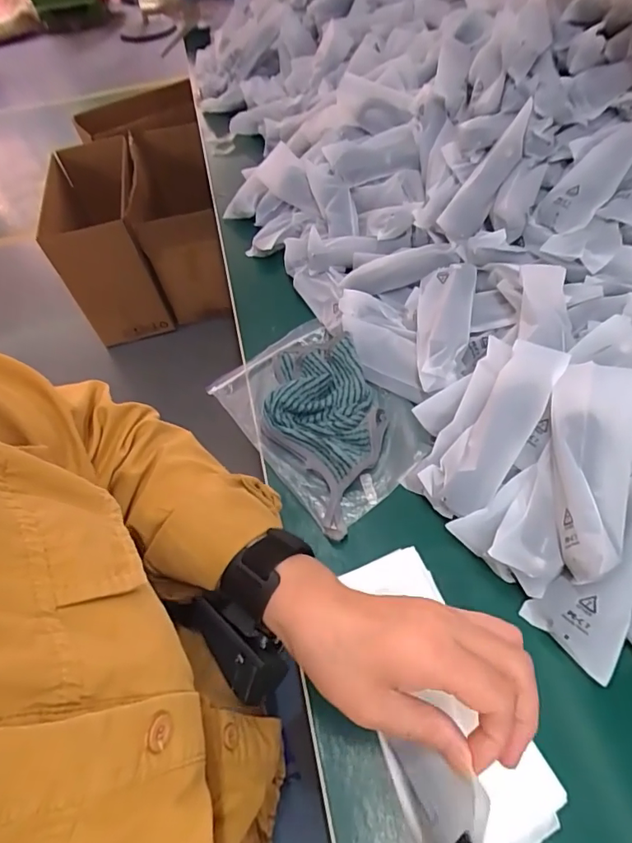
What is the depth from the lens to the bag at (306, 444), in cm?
47.1
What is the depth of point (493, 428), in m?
0.38
